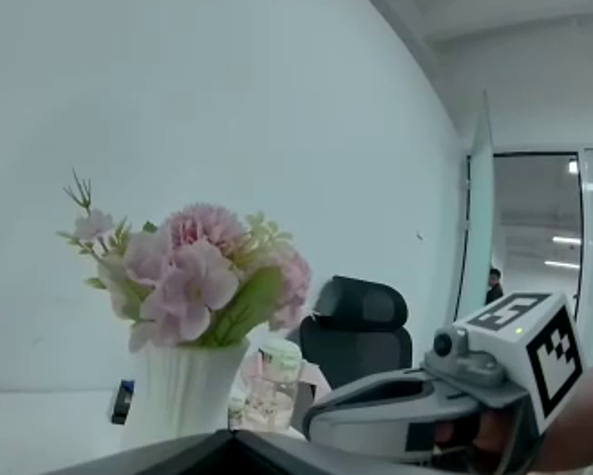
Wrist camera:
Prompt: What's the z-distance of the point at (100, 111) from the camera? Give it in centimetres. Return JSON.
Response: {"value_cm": 42}

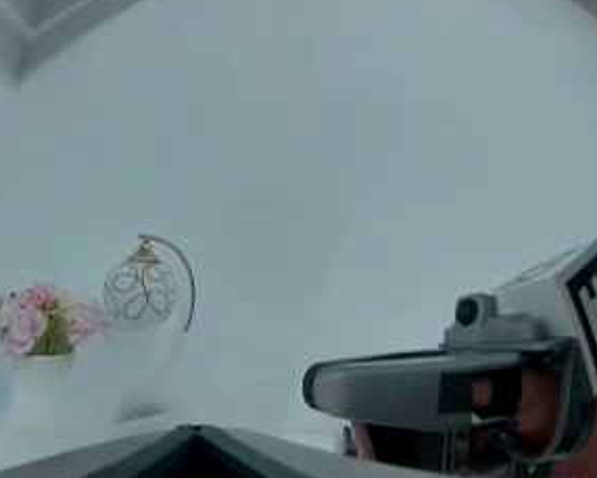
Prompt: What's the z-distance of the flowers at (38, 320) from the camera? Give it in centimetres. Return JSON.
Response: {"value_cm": 22}

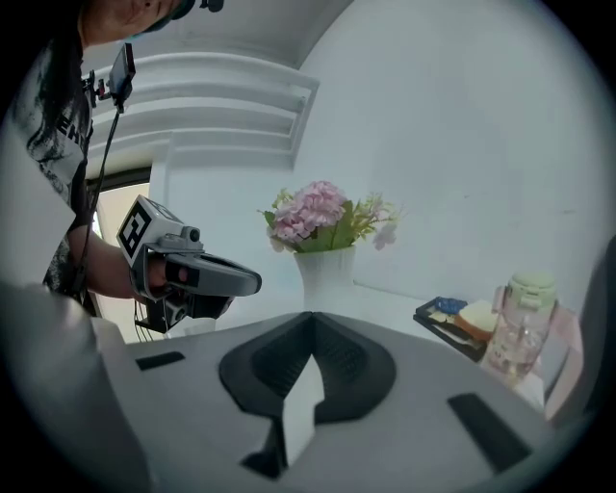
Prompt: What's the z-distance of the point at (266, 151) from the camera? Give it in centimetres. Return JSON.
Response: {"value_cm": 102}

